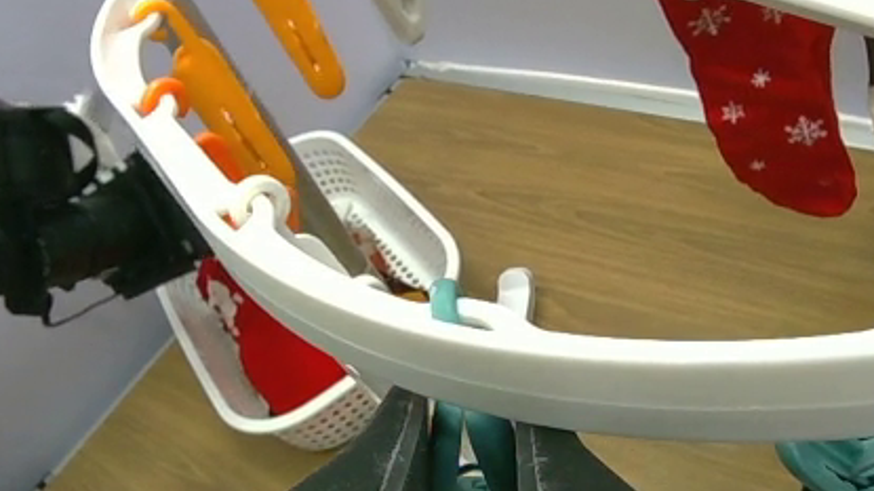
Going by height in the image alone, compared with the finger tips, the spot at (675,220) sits higher.
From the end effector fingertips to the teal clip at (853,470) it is 0.072 metres.
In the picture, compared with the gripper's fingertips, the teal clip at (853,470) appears lower.
